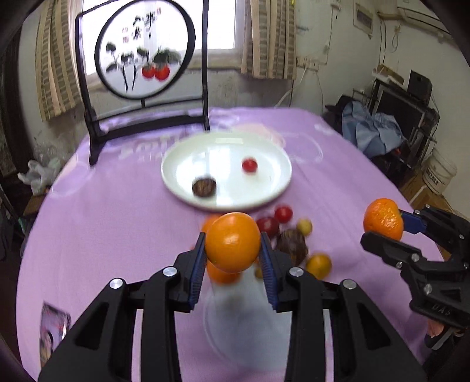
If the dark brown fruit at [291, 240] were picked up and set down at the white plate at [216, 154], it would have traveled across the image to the left.
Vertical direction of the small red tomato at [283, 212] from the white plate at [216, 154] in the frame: down
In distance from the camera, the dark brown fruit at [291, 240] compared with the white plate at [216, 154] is closer.
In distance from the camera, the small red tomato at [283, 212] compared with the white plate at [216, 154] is closer.
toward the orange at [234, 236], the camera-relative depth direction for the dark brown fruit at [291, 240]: closer
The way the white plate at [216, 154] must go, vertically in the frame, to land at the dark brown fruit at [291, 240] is down.
